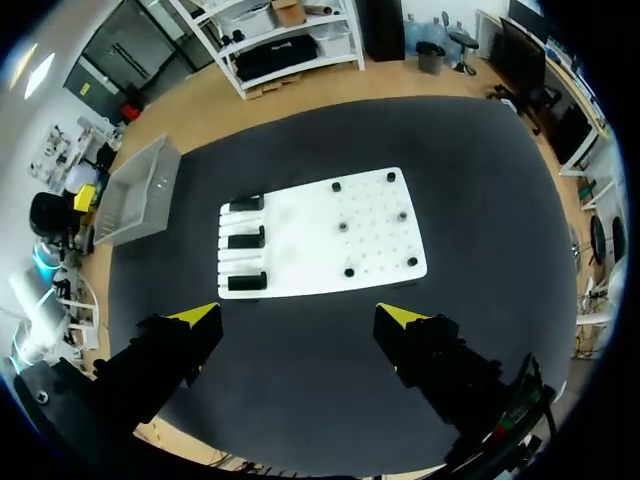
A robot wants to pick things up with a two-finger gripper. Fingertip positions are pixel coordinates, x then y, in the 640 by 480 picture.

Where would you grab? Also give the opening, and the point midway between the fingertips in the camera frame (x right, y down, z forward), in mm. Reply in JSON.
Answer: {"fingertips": [[250, 269], [252, 298]], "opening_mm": 41, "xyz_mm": [-77, 71, 284]}

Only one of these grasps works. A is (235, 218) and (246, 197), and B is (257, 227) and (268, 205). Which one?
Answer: A

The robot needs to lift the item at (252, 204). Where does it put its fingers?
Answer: [[249, 218], [250, 196]]

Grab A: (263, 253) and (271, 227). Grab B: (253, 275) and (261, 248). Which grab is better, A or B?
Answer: A

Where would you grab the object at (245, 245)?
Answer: [[252, 229], [253, 256]]

